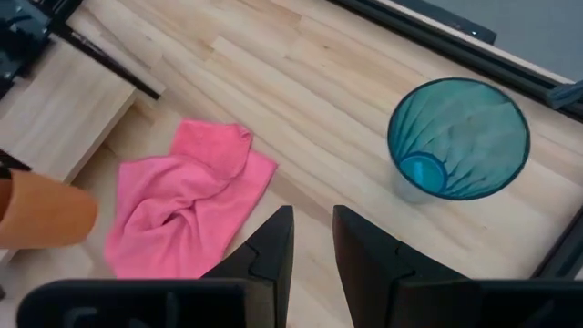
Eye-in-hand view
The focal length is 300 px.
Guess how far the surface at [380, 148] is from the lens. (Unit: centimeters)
37.4 centimeters
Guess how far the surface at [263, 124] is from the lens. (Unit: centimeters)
42.2 centimeters
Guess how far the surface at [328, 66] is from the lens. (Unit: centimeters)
41.9 centimeters
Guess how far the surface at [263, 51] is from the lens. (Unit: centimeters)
45.2 centimeters
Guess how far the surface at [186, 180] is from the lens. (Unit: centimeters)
40.6 centimeters
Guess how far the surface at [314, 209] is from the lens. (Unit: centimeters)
37.6 centimeters
